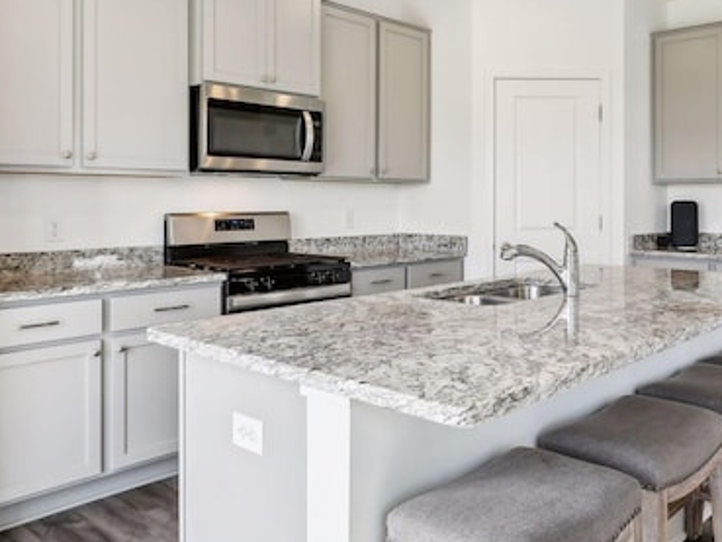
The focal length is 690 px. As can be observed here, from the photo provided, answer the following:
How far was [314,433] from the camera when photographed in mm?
1376

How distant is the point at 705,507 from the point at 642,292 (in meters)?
0.92

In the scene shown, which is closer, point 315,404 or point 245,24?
point 315,404

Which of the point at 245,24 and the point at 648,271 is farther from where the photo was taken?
the point at 245,24

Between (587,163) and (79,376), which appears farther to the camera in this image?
(587,163)

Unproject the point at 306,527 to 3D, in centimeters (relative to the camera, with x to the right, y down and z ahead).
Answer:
(-11, 52, 150)

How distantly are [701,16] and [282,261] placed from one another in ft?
11.1

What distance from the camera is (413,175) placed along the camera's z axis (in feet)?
15.0

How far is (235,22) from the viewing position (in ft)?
11.4

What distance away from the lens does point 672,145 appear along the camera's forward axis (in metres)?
4.50

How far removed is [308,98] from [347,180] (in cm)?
69

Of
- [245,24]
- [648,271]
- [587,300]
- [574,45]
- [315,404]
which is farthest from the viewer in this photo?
[574,45]

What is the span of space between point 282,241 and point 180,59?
1222 mm

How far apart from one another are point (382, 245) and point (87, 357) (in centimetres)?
231

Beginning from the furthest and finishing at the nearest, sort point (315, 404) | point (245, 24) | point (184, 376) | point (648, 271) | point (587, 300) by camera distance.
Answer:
point (245, 24), point (648, 271), point (587, 300), point (184, 376), point (315, 404)

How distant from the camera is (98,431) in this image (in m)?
2.99

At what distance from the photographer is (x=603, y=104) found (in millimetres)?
4301

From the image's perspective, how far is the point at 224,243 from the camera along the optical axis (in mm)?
3873

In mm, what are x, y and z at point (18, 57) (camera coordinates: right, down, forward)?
(-1382, -878, 2966)

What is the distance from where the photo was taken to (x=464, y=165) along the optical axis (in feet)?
14.7

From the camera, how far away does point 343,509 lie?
4.40 feet

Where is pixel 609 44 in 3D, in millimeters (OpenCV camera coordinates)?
(1611, -1474, 4250)

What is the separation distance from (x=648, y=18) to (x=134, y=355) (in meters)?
3.84
